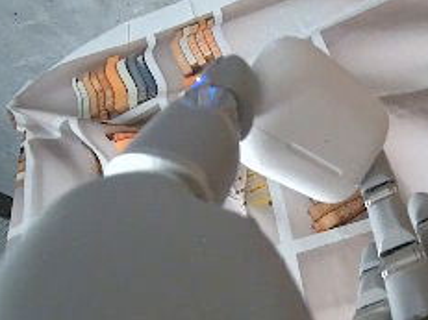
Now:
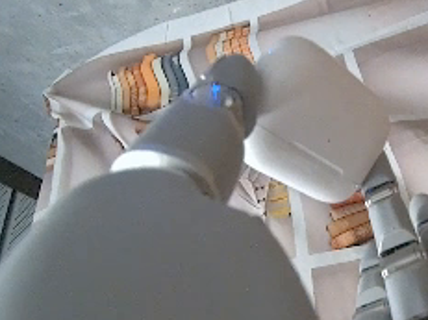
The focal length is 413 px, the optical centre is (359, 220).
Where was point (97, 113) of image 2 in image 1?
[64, 122]
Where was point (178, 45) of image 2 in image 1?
[142, 44]
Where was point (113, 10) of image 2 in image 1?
[72, 15]
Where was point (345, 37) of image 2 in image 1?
[311, 20]
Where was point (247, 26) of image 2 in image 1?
[211, 18]
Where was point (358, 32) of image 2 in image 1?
[324, 13]
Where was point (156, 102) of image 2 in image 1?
[124, 104]
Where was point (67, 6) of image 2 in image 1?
[23, 15]
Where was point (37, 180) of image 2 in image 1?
[9, 199]
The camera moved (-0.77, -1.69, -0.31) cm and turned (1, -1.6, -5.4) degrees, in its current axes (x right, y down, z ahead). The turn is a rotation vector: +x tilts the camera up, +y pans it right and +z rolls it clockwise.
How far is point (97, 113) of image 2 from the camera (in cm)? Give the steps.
Same point in image 1: (64, 122)
Lens distortion: small, but non-square pixels can throw off triangulation
Depth ≈ 76.6 cm
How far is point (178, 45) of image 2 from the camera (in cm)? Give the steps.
Same point in image 1: (142, 44)
Lens distortion: small, but non-square pixels can throw off triangulation
Depth ≈ 81.8 cm
